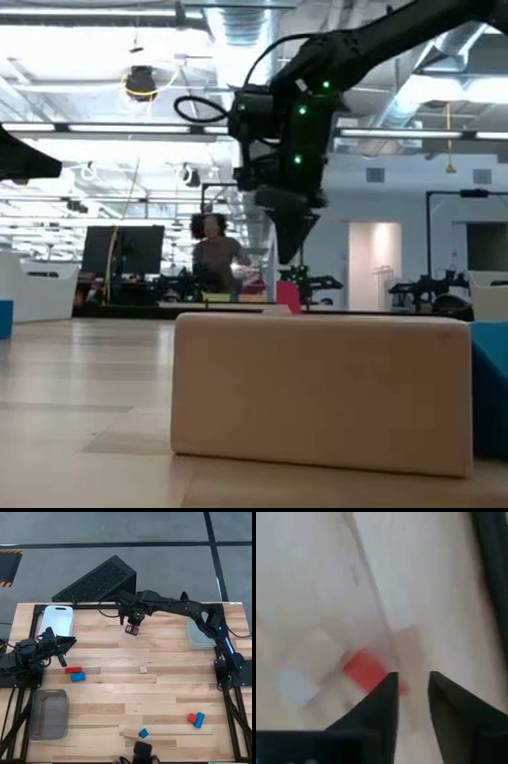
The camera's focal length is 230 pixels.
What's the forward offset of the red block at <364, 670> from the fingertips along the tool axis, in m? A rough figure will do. 0.07
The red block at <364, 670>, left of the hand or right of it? left
